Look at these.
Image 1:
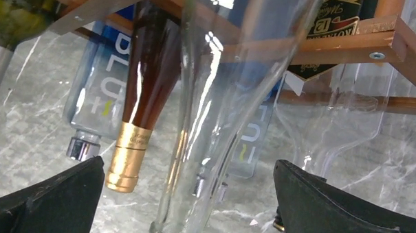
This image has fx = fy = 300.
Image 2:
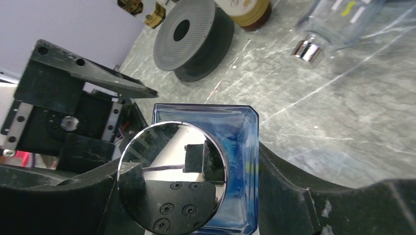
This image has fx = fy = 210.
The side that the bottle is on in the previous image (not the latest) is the left.
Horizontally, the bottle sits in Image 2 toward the right.
